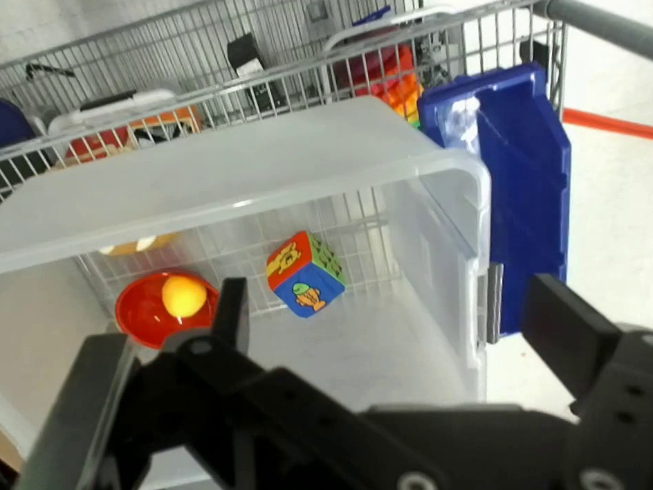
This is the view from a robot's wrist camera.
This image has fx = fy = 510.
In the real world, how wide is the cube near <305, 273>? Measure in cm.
The cube near <305, 273>: about 10 centimeters.
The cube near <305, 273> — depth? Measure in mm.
683 millimeters.
